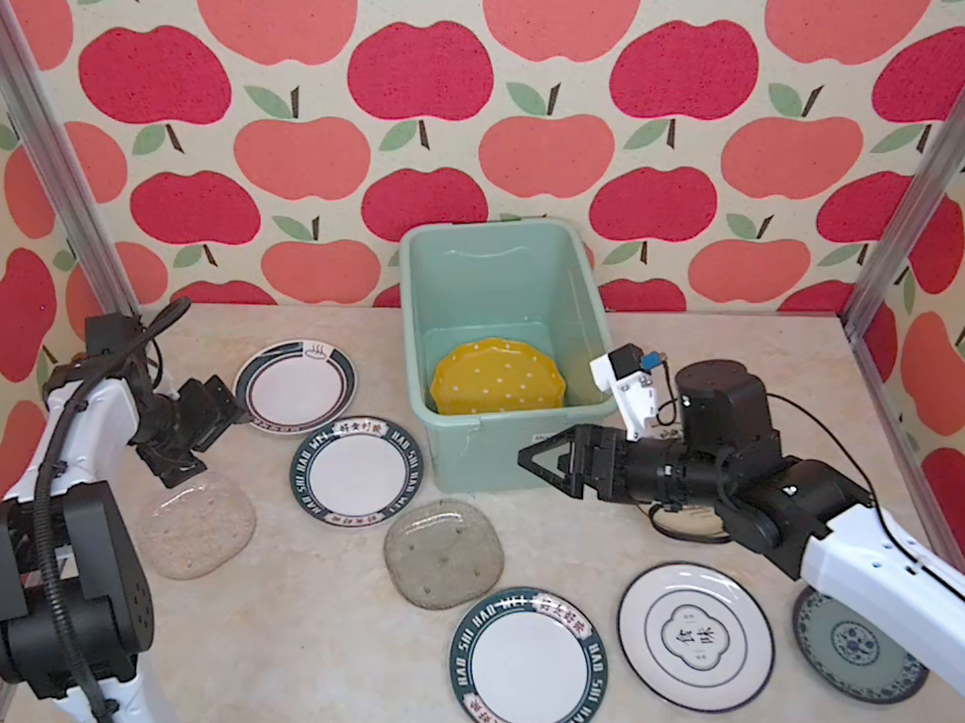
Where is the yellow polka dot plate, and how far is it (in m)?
(479, 378), 1.141 m
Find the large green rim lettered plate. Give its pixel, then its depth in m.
(529, 666), 0.871 m
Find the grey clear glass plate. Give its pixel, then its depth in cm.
(441, 552), 97.4 cm
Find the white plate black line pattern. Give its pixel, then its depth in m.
(694, 636), 0.895 m
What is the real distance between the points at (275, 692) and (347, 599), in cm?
13.2
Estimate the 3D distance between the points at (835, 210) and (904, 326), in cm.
20.5
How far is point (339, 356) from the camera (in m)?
1.161
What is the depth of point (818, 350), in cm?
119.1
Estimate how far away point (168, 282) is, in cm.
123.2
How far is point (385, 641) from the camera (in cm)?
90.3
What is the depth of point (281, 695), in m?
0.863
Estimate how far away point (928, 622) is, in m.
0.485
